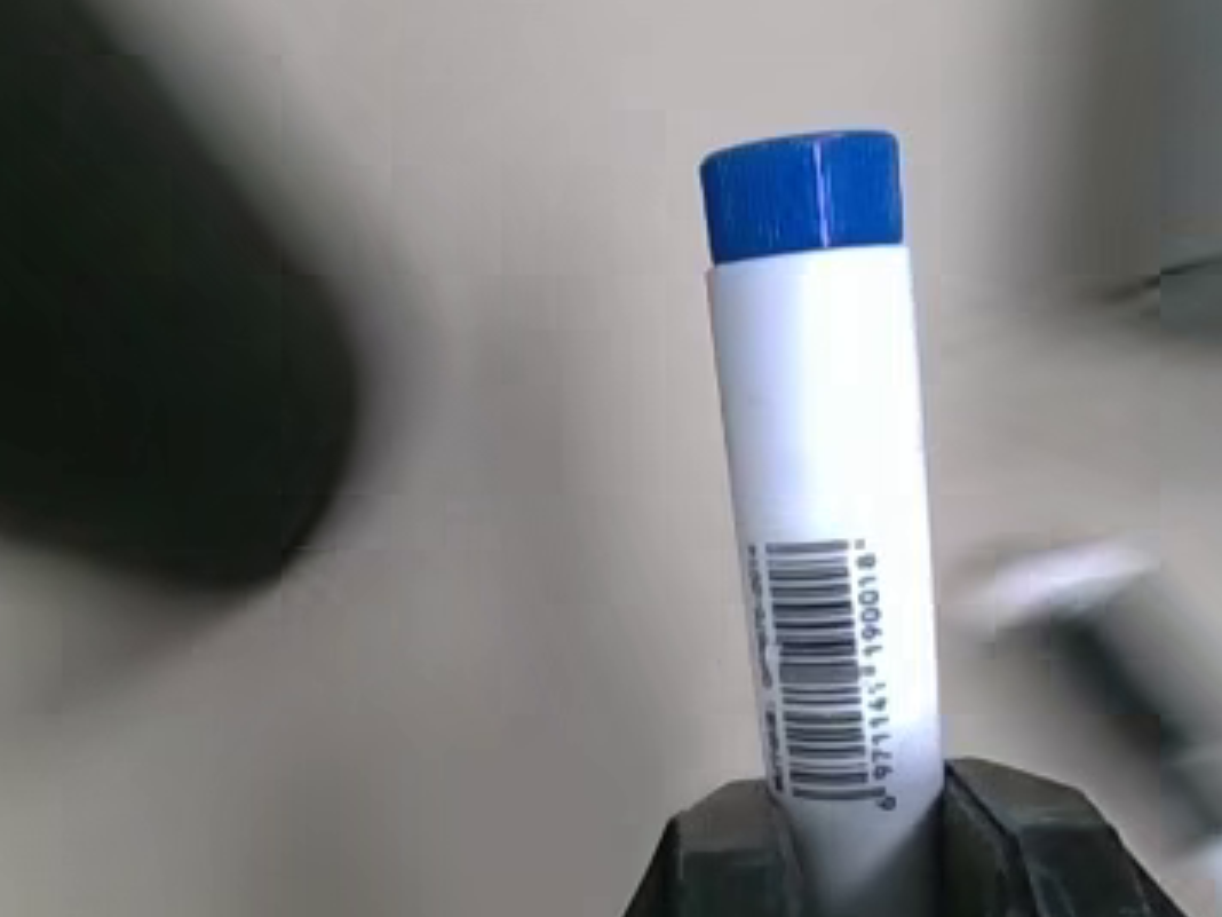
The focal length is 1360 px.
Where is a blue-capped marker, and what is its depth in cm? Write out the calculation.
Location: (815, 341)
Opposite edges: (777, 799), (941, 783)
Apparent span = sqrt((941 - 777)**2 + (799 - 783)**2) = 165 px
True span ~ 1.1 cm
Depth = focal length * true span / apparent span = 1360 * 1.1 / 165 = 9.1 cm
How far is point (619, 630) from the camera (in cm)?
17.9
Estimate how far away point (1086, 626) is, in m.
0.169
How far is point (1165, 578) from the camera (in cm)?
16.8
